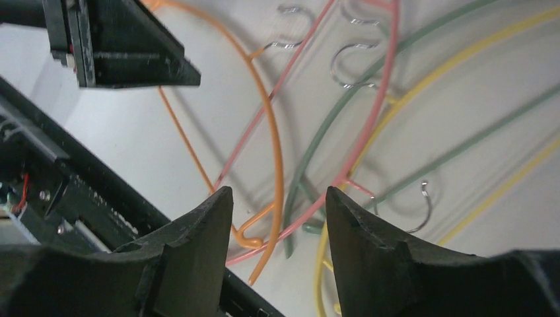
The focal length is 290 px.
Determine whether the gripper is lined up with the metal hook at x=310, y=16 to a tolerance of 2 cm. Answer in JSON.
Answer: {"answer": false}
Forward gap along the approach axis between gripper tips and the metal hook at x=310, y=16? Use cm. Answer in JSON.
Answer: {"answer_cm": 23.3}
